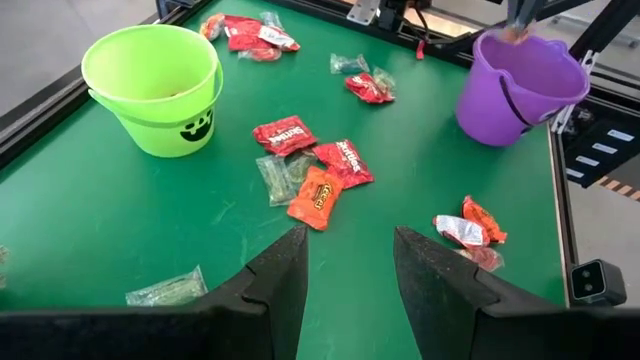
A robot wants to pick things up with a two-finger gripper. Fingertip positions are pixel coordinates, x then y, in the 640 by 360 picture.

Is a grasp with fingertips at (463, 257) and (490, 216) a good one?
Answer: Yes

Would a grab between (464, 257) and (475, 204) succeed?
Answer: Yes

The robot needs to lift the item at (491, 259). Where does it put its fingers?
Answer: [[460, 197], [508, 246]]

